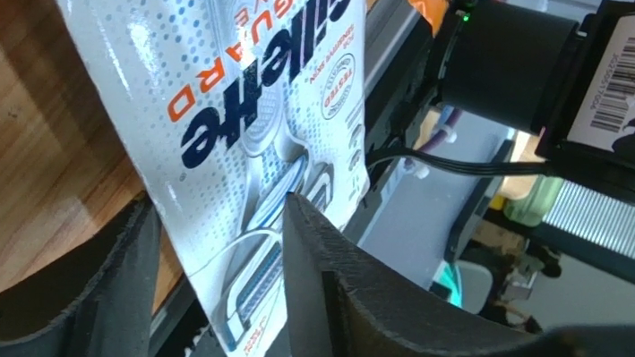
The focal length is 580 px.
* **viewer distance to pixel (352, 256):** 10.4 cm
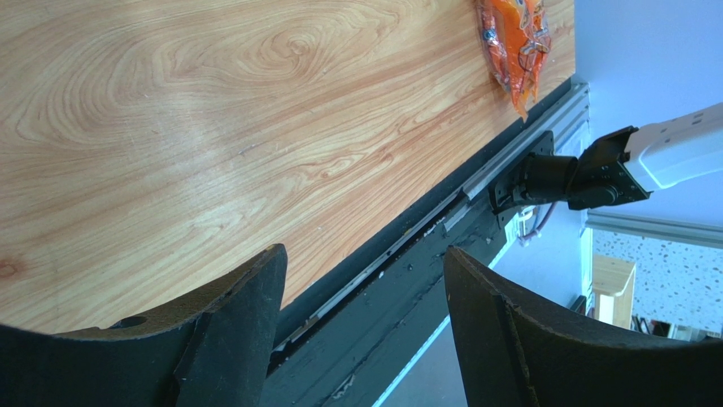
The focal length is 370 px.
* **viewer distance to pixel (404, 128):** 34.1 cm
